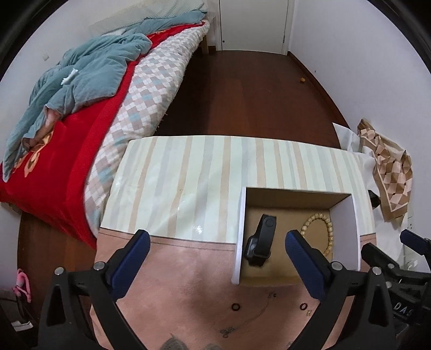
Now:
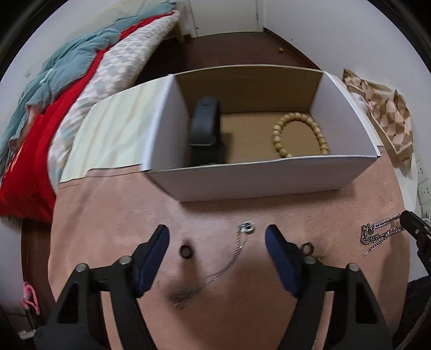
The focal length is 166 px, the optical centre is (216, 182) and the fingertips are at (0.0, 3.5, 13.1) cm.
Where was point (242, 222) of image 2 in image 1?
[272, 293]
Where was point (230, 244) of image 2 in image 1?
[262, 303]
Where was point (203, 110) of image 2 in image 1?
[267, 230]
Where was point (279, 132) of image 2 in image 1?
[305, 231]
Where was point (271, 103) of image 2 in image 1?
[306, 206]
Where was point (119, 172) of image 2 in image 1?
[180, 244]
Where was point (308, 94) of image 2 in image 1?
[332, 202]
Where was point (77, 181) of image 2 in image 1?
[126, 236]
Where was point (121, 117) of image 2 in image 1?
[172, 179]
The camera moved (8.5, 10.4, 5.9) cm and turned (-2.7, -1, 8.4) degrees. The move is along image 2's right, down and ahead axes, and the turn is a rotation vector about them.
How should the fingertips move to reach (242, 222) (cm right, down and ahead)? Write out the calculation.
Match in image 1: (272, 293)
Lens distortion: too large to triangulate
Depth ≈ 14.7 cm
Right of the camera ≈ 2.4 cm
Down from the camera ≈ 3.7 cm
From the fingertips = (right, down, depth) − fingertips = (2.4, 3.7, 14.7) − (0.0, 3.5, 13.1) = (2.4, 0.2, 1.6) cm
Between the fingers? no
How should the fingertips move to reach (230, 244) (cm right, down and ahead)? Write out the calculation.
Match in image 1: (262, 303)
Lens distortion: too large to triangulate
Depth ≈ 14.0 cm
Right of the camera ≈ 1.2 cm
Down from the camera ≈ 5.5 cm
From the fingertips = (right, down, depth) − fingertips = (1.2, 5.5, 14.0) − (0.0, 3.5, 13.1) = (1.2, 2.0, 0.9) cm
Between the fingers? no
